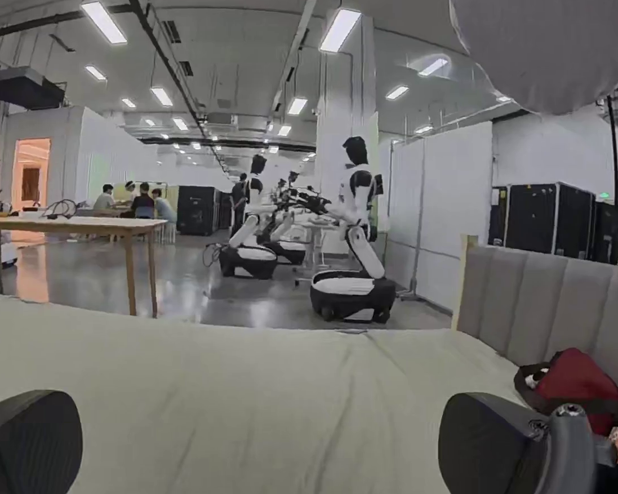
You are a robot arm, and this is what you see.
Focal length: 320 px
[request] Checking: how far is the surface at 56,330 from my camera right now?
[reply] Approximately 0.77 meters
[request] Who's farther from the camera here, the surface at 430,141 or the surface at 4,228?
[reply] The surface at 430,141
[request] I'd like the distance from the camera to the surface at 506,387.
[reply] Approximately 0.71 meters
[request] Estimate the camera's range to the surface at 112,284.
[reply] Approximately 3.11 meters
